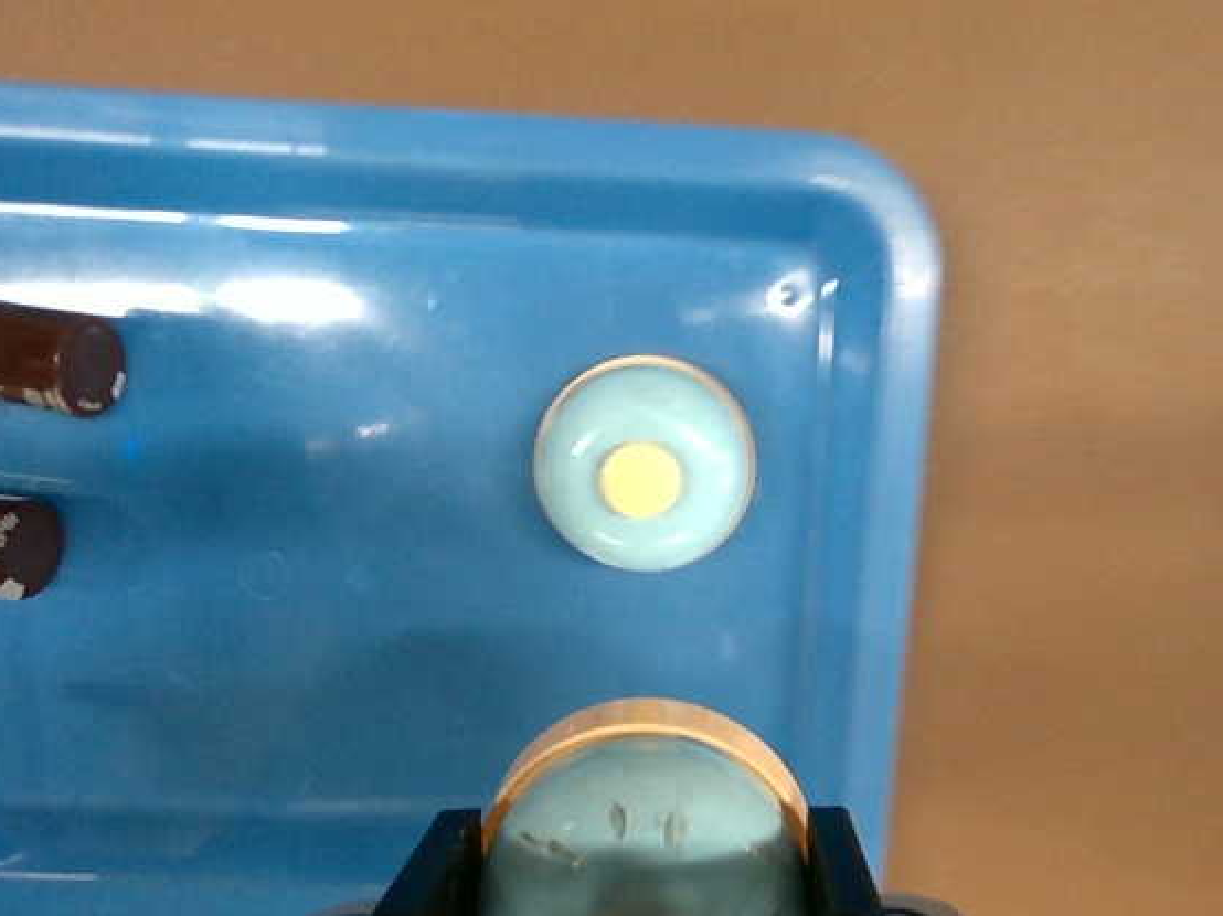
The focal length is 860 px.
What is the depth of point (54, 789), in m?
0.282
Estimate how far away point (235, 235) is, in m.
0.250
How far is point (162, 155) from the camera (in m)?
0.219
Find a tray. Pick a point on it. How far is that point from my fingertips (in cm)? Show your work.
Where the fingertips would meet: at (642, 844), depth ≈ 16.4 cm
Tray: at (318, 612), depth ≈ 27.2 cm
Ahead = object depth - fingertip depth = 27.2 - 16.4 = 10.8 cm
Right of the fingertips ≈ -11.1 cm
Down from the fingertips ≈ -3.4 cm
Total distance = sqrt(ahead^2 + right^2 + down^2) = sqrt(10.8^2 + (-11.1)^2 + (-3.4)^2) = 15.9 cm
